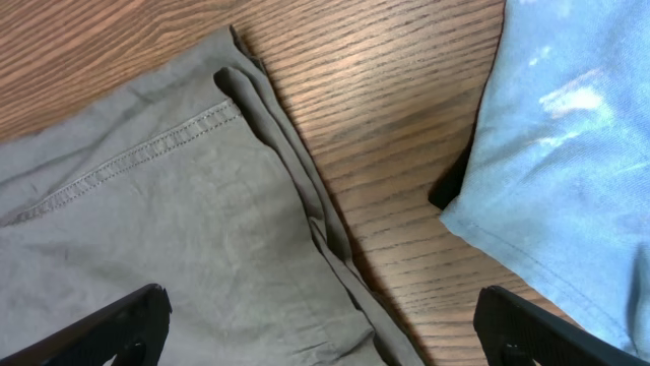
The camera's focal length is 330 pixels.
> What depth does the camera see the surface at (29, 267) at?
A. 0.428 metres B. 0.252 metres
B
> Between the surface at (419, 206) and the surface at (499, 20), what's closest to the camera?
A. the surface at (499, 20) B. the surface at (419, 206)
A
> The surface at (614, 113) to the surface at (118, 42), how far?
A. 1.136 metres B. 0.261 metres C. 0.545 metres D. 2.371 metres
B
> Give the depth of the surface at (563, 310) relative to the camera.
A. 0.037 metres B. 0.082 metres C. 0.181 metres
C
> Give me the depth of the surface at (614, 113).
A. 0.081 metres B. 0.143 metres
B
> Estimate the true distance between the surface at (29, 267) and the surface at (563, 310).
A. 0.169 metres B. 0.366 metres C. 0.036 metres D. 0.078 metres
B
